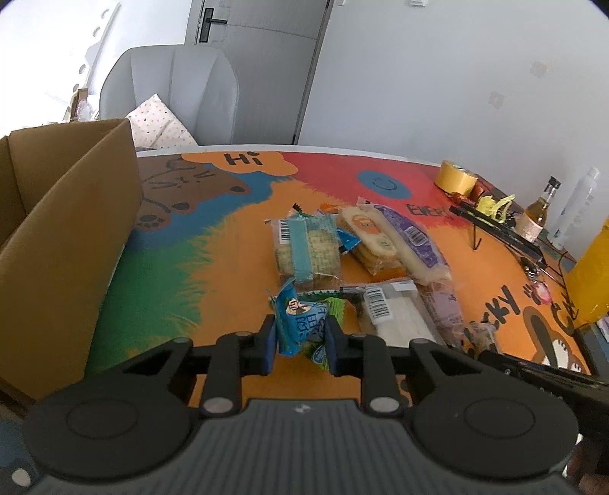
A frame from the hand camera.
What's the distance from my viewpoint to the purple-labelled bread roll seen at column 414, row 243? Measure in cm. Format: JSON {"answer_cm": 26.6}
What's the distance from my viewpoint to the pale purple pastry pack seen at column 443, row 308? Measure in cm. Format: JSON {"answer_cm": 19.9}
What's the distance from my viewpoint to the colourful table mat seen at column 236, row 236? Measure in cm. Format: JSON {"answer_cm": 25.8}
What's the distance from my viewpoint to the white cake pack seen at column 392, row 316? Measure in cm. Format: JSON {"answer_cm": 18.7}
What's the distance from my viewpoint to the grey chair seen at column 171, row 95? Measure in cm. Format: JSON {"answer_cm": 77.5}
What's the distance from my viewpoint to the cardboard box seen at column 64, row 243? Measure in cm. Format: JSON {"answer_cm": 10.2}
